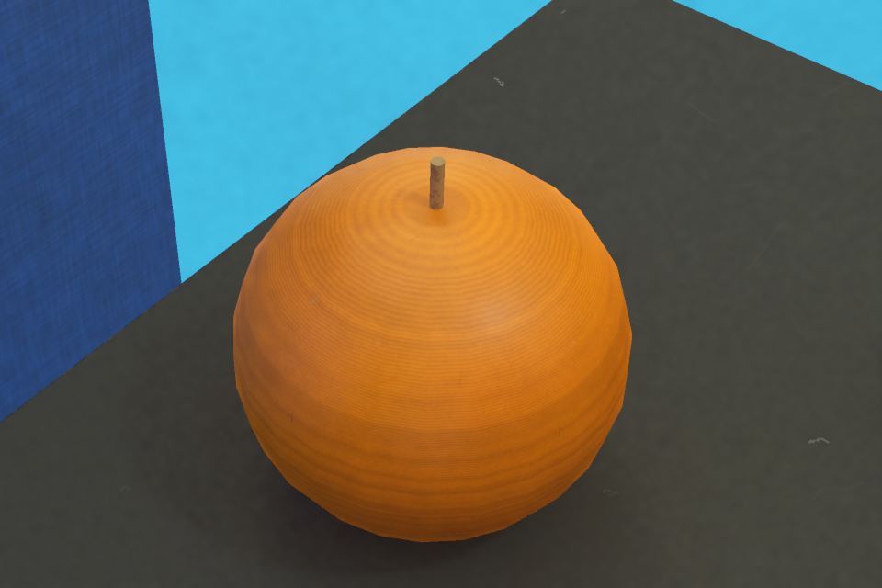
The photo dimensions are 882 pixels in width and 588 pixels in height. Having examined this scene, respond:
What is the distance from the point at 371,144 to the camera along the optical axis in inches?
16.35

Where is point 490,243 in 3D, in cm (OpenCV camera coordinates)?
(0.9, -0.9, 28.8)

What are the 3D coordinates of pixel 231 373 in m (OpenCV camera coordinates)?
(-0.045, 0.017, 0.358)

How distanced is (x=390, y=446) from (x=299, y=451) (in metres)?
0.020

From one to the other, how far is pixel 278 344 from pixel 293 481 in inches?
1.19

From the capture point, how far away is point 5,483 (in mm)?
335

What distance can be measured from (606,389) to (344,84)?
4.632 feet

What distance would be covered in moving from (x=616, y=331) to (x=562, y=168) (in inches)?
4.61

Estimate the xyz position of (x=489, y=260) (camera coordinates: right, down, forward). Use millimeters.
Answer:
(8, -6, 286)

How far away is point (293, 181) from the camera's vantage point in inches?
62.01

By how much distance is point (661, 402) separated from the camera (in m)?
0.355

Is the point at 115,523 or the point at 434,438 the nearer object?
the point at 434,438

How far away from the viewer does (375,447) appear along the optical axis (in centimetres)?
28.5

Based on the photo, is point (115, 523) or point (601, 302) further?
point (115, 523)

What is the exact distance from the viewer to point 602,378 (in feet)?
0.970

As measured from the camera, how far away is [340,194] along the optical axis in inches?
11.81

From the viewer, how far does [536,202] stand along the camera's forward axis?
0.985 feet

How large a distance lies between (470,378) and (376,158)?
0.053 meters

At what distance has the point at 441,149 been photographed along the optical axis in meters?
0.313

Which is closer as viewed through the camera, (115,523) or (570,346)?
(570,346)

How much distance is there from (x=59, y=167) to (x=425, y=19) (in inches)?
45.52
